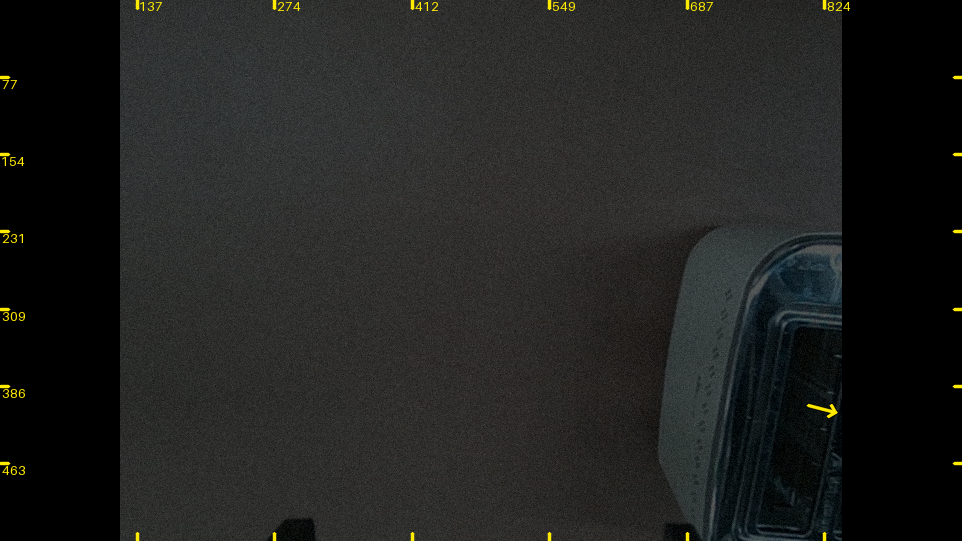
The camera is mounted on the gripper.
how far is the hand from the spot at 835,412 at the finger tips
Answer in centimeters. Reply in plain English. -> 28.4 cm, roughly.
